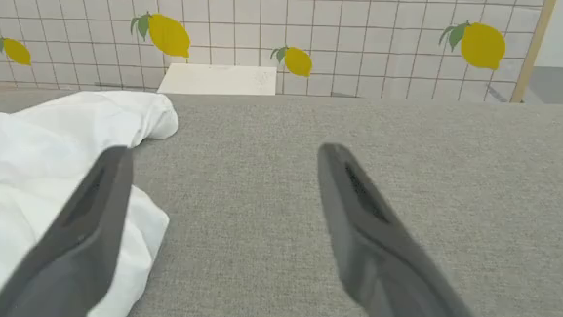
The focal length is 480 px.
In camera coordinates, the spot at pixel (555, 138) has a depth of 40.8 cm.
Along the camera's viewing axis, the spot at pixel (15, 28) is 91.4 cm out.
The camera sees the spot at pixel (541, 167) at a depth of 37.0 cm.
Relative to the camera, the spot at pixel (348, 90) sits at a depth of 99.2 cm.
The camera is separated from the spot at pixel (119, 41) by 93.4 cm.
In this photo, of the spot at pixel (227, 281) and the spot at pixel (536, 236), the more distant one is the spot at pixel (536, 236).
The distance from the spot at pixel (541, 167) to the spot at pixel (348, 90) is 64.1 cm.
